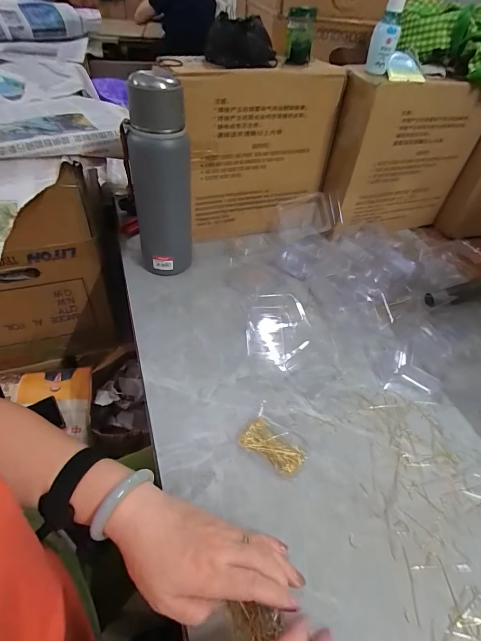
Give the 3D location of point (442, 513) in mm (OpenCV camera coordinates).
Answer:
(208, 198, 361)

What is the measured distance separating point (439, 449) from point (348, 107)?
51.9 cm

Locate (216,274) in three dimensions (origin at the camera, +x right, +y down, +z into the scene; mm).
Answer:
(-42, -81, 610)

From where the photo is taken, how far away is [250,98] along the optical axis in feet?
1.74

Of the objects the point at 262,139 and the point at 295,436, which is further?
the point at 262,139

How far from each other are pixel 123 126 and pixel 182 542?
476mm

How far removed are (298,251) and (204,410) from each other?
37.4 cm

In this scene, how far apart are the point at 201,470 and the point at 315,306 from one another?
311 mm

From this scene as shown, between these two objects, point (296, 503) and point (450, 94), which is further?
point (450, 94)

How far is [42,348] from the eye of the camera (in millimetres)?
810

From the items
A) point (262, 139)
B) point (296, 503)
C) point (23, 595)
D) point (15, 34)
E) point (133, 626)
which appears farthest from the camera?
point (15, 34)

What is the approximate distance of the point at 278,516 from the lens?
34.6cm

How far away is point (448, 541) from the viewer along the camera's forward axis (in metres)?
0.34

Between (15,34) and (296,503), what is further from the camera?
(15,34)

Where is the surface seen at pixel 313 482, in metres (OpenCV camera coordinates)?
(0.077, 0.171, 0.371)

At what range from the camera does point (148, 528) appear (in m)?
0.29

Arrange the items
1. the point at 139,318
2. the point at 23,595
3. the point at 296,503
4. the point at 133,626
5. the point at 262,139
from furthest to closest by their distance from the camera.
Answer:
the point at 133,626 > the point at 262,139 > the point at 139,318 > the point at 296,503 > the point at 23,595

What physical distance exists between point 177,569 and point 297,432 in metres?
0.19

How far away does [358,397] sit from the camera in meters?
0.45

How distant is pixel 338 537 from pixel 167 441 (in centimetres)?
19.7

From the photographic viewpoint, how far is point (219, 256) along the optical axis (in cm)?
64.2

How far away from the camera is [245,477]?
369 mm

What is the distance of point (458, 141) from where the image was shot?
66.0cm
